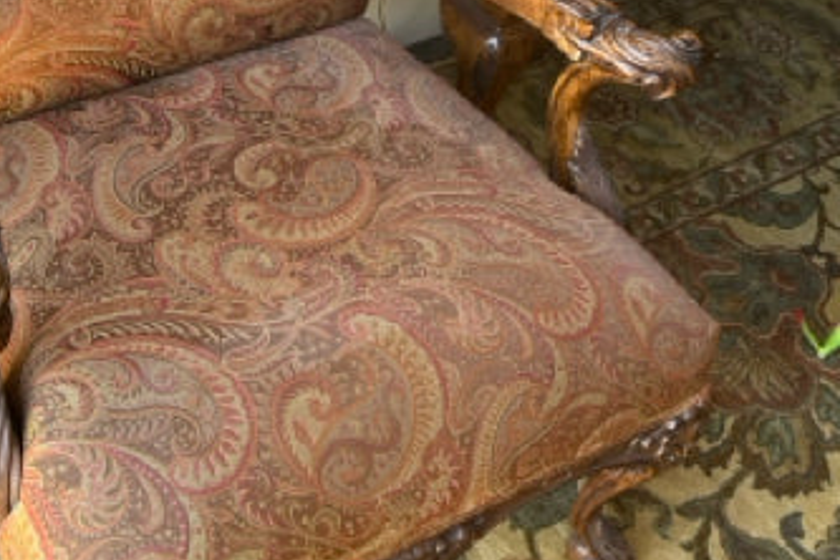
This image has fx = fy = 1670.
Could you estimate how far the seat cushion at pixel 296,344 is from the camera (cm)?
142.0 cm
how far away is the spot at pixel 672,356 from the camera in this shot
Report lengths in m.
1.500 m
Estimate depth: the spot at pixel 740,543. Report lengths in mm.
1870 mm
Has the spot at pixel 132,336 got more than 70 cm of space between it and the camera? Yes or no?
yes
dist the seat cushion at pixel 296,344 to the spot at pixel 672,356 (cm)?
35.1 cm
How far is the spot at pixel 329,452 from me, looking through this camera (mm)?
1375 mm
